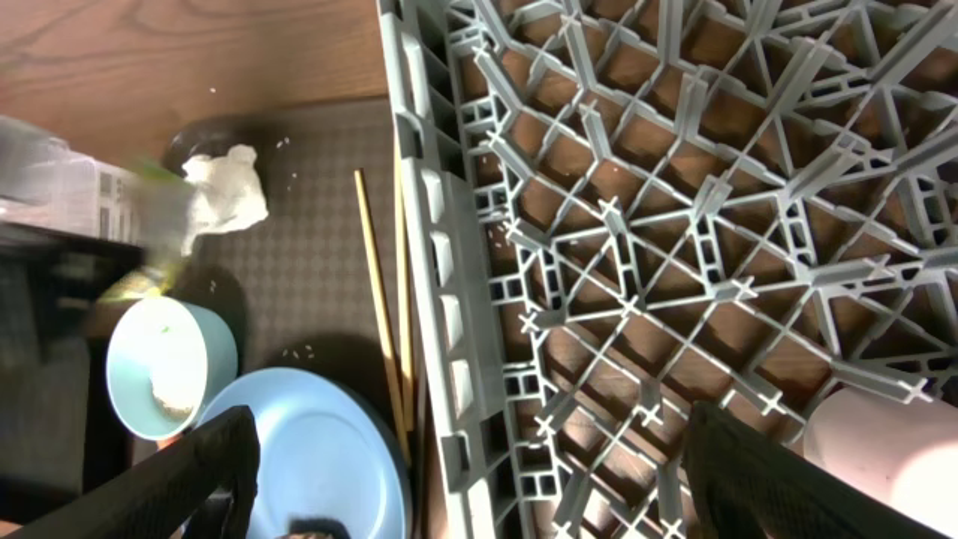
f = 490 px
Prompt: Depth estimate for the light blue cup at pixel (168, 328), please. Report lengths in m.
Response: 0.440 meters or so.

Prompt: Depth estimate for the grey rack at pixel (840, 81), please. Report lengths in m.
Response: 0.282 meters or so.

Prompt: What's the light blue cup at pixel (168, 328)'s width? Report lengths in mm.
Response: Approximately 124 millimeters.

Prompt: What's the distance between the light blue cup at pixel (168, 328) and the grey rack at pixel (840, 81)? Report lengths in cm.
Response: Roughly 54.4 centimeters in a straight line.

